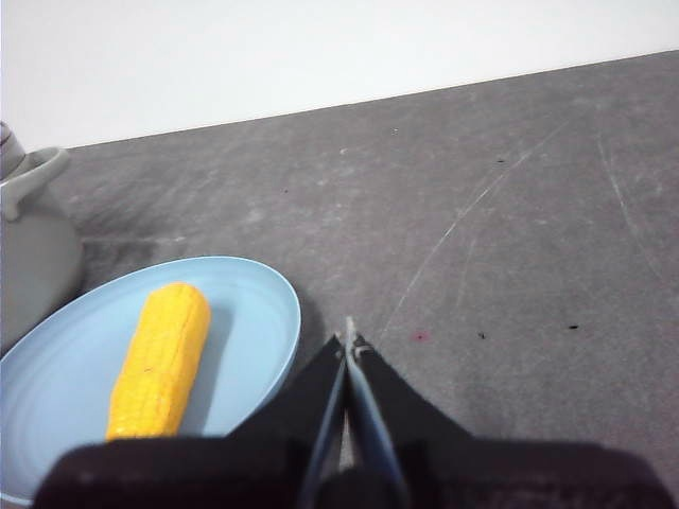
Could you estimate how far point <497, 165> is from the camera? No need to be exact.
47 cm
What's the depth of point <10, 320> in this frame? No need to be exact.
32 cm
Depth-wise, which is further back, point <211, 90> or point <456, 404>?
Point <211, 90>
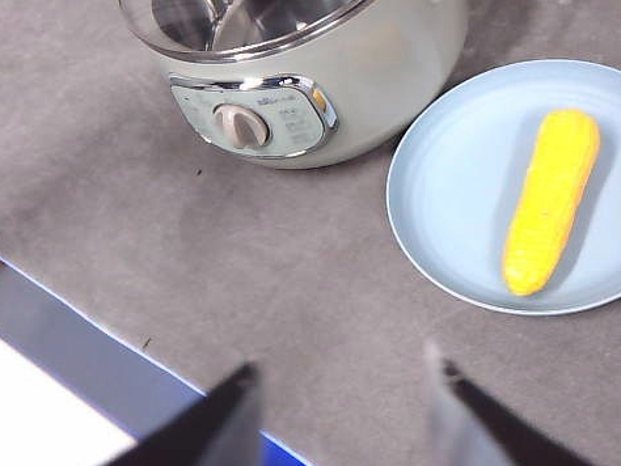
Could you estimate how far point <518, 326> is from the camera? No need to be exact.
36 cm
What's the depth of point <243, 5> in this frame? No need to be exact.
52 cm
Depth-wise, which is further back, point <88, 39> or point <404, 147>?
Point <88, 39>
